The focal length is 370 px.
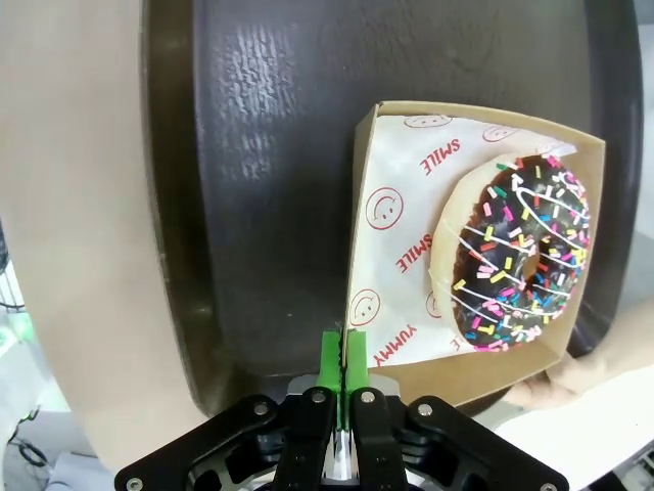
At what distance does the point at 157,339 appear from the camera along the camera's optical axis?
437 mm

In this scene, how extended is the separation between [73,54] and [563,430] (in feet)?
3.790

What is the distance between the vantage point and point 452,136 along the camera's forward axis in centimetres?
14.1

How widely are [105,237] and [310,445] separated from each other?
15.73 inches

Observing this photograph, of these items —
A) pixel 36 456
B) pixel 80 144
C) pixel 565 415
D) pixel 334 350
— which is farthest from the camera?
pixel 36 456

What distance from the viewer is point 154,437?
49.2 cm

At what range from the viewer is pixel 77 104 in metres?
0.327

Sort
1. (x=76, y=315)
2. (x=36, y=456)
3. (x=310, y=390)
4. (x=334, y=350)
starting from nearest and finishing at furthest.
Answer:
(x=310, y=390) → (x=334, y=350) → (x=76, y=315) → (x=36, y=456)

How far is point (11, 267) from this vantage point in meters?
0.502

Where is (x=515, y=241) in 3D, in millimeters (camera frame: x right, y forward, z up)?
(72, 131, 5)

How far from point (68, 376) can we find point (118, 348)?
0.115 metres

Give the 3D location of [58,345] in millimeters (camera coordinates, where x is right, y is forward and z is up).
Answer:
(-379, 415, -127)

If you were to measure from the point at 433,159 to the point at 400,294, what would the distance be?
0.060 m

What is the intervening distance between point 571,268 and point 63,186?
1.571 ft

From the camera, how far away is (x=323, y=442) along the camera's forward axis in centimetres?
8.7

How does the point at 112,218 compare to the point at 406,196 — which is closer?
the point at 406,196

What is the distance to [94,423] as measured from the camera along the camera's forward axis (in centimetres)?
46.8

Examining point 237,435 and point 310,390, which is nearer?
point 237,435

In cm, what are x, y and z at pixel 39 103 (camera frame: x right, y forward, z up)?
(-33.9, 31.4, 17.7)

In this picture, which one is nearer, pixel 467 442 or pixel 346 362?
pixel 467 442

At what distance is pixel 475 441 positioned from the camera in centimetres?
8.3

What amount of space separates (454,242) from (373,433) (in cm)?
7.8

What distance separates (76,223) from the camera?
1.215 feet
